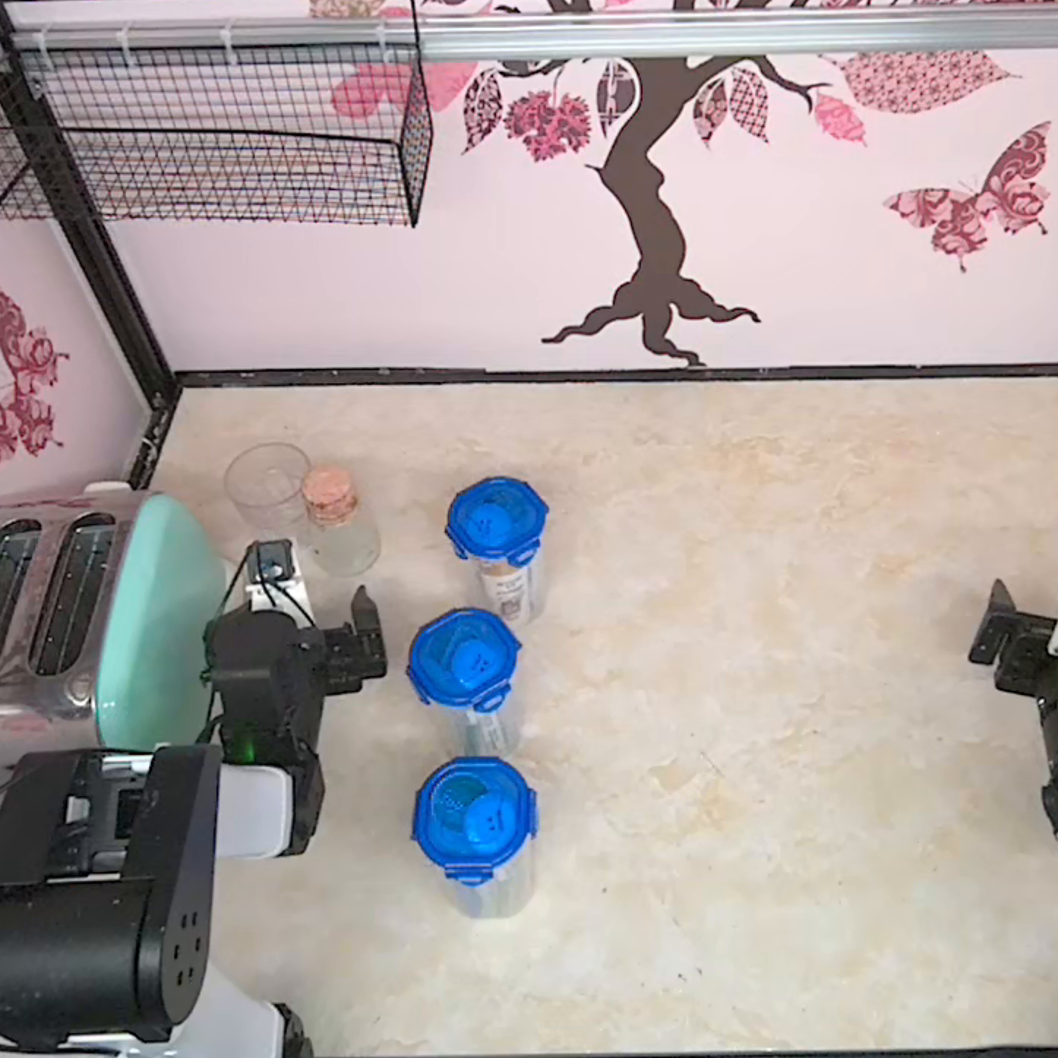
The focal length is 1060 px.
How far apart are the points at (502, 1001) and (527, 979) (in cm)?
2.4
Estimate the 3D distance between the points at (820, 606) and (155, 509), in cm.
61.6
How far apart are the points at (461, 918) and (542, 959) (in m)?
0.073
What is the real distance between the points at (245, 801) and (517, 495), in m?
0.387
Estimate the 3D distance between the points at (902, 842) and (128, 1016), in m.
0.633
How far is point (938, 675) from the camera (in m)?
0.999
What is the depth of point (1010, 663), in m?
0.859
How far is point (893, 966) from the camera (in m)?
0.830
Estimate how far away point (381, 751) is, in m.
0.946
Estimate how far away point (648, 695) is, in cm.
97.6
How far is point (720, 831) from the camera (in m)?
0.898
